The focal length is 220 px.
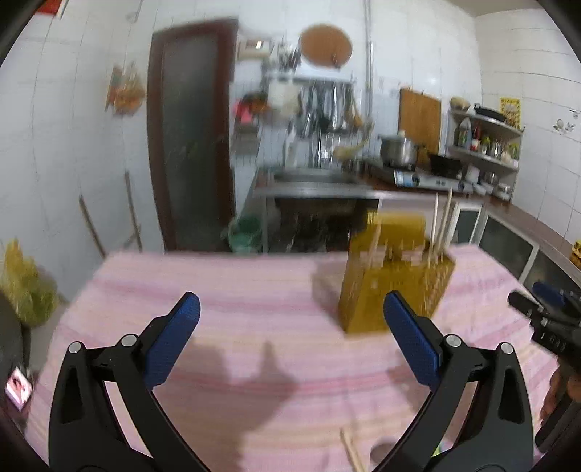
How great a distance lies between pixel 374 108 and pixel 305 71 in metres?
0.545

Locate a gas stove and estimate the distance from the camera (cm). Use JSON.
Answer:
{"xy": [421, 178], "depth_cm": 108.7}

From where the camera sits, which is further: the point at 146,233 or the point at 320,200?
the point at 146,233

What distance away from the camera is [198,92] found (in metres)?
1.215

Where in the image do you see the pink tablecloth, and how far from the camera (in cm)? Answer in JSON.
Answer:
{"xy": [218, 287], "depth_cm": 38.9}

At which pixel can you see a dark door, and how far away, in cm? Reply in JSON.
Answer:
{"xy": [193, 138], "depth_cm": 136.3}

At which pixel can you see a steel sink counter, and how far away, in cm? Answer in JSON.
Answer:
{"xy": [316, 189], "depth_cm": 99.4}

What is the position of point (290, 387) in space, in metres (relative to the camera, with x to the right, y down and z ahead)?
(0.000, 0.191, 0.228)

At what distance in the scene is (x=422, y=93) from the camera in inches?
51.28

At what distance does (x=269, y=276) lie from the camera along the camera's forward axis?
427 millimetres

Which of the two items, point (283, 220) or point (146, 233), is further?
point (146, 233)

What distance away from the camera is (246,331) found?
306 mm

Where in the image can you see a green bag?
(25, 283)

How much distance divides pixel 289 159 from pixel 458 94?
5.556ft

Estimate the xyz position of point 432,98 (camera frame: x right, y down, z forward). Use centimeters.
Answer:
(115.0, -107.2, 130.7)

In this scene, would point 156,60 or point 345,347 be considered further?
point 156,60

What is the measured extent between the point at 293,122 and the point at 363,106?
1.697 feet

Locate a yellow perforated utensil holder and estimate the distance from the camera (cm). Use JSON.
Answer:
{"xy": [392, 269], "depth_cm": 25.1}

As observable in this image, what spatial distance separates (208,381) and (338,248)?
133.0 cm

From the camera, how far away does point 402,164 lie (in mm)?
1146

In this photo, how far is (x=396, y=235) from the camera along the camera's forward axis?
0.316m

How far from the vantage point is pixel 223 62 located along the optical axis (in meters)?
1.131

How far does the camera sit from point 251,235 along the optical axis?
1.272 metres
